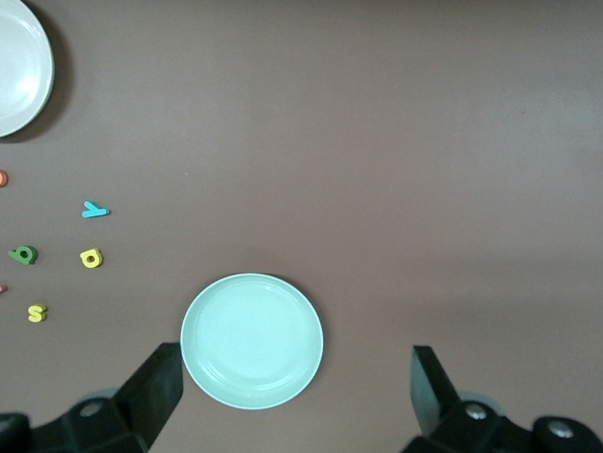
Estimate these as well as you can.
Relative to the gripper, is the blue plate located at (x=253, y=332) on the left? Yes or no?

yes

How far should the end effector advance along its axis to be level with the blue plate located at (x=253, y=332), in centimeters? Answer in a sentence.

The axial distance from the jaws to the blue plate located at (x=253, y=332) is 37.9 cm.

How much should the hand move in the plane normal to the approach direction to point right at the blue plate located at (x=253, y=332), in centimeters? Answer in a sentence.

Aligning the claw with the blue plate located at (x=253, y=332) in the tool frame takes 9.0 cm left and 15.7 cm down.

